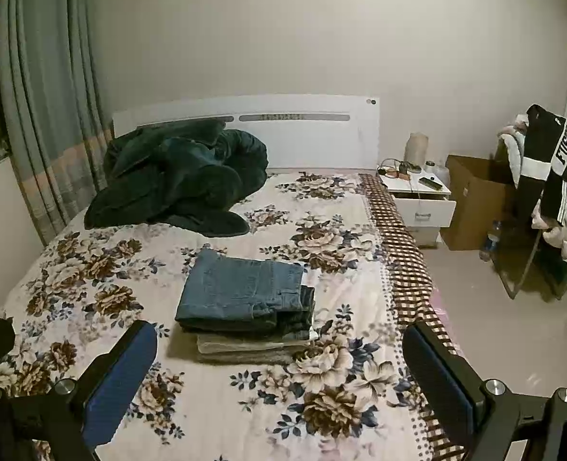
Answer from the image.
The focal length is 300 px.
(1) Which is the closer of the two, the cardboard box @ (471,199) or pixel (167,384)?
Solution: pixel (167,384)
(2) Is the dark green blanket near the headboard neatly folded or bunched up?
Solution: It is bunched up in a loose heap.
(3) Taking the folded pale garment @ (250,345) as the reference, how far behind it is the nightstand @ (420,195) in depth?
Solution: 0.97 metres
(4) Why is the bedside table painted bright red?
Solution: It isn't red; it's white.
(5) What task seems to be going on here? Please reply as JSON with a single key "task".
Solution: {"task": "folding and stacking clothes on a bed"}
